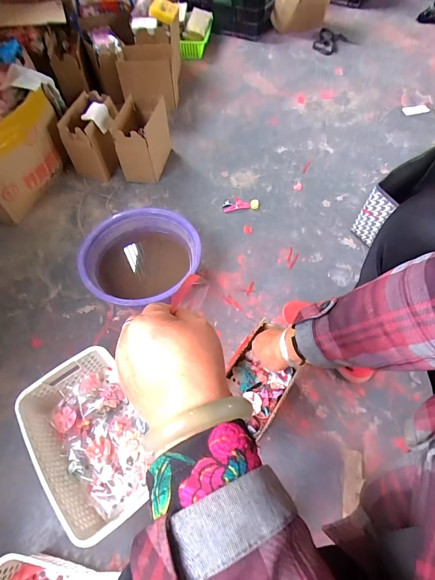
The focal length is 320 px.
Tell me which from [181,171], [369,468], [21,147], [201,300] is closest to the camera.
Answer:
[369,468]

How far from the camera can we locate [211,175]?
1103 millimetres

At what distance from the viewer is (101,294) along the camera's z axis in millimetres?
714

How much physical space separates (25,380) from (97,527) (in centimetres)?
36.1

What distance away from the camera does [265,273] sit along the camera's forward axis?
34.31 inches

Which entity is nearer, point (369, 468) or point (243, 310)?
point (369, 468)

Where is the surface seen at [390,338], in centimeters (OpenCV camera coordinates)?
(18.5, 5.2, 33.8)

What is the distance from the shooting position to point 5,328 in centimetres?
80.4

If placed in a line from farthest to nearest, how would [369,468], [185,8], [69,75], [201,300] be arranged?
[185,8] → [69,75] → [201,300] → [369,468]

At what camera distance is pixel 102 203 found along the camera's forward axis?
104.2 centimetres

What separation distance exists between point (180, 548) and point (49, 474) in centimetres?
52.1

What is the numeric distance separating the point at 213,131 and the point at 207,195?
13.21 inches

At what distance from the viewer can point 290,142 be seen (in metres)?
1.173

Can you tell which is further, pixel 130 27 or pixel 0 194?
pixel 130 27

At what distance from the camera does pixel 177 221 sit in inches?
33.57

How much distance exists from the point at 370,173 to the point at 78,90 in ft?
3.885

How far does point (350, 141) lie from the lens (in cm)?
118.6

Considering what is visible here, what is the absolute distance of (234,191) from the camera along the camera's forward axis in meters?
1.047

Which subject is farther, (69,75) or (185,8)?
(185,8)

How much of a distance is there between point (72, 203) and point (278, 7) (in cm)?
164.8

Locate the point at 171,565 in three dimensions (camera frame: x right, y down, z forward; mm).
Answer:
(-22, 131, 150)

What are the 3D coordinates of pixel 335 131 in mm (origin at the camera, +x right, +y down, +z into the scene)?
(455, -610, 1219)

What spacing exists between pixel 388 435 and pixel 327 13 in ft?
7.029
